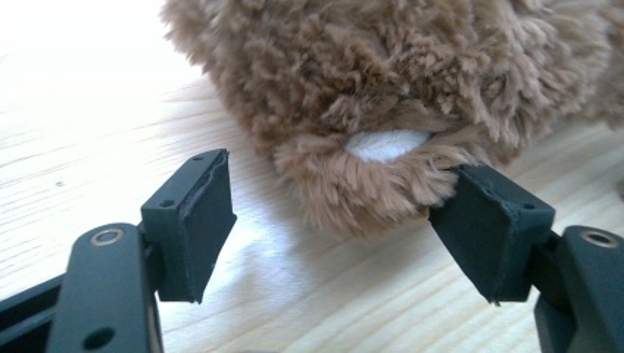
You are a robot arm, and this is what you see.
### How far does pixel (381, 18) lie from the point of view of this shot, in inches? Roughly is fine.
3 inches

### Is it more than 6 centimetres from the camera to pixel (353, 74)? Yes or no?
yes

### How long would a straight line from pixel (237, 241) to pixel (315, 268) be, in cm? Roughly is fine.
4 centimetres

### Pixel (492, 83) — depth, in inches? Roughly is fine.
3 inches

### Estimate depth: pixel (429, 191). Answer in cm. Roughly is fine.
9 centimetres

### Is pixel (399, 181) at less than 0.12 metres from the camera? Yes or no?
yes

